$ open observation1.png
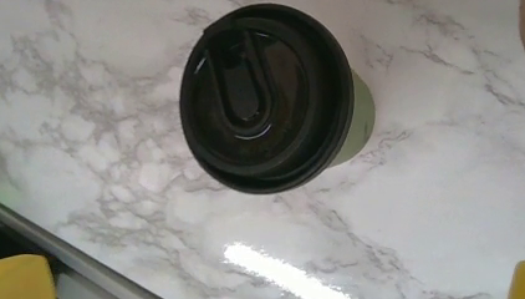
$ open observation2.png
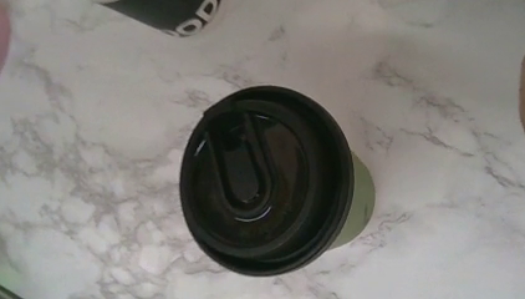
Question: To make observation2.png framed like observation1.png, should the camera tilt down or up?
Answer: down

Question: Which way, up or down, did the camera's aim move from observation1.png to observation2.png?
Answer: up

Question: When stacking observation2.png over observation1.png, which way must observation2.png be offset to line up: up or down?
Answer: up

